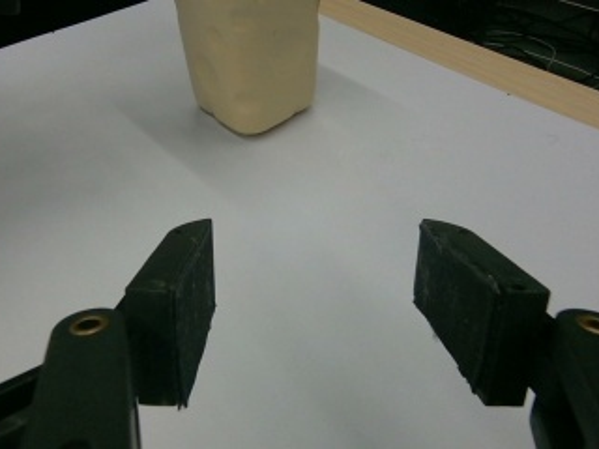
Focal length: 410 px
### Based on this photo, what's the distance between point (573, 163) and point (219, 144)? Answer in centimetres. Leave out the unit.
25.8

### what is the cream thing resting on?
the cream thing is resting on a white surface.

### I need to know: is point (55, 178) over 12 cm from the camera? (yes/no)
Yes

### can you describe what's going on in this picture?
two black gripper jaws are open over a plain white surface, with nothing between them. a cream-coloured object with rounded corners stands further back, partly cut off by the top of the photo. there's a strip of light wood along the far edge and some cables in the dark area beyond it.

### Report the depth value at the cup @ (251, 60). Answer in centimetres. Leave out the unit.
26.2

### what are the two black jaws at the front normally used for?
gripping and holding things

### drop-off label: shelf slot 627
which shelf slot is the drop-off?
the drop-off is shelf slot 627.

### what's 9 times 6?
54

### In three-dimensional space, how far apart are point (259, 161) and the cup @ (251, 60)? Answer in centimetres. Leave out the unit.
7.0

